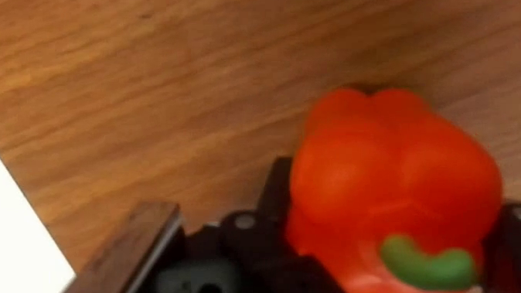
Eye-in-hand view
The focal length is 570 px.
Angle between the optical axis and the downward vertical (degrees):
26
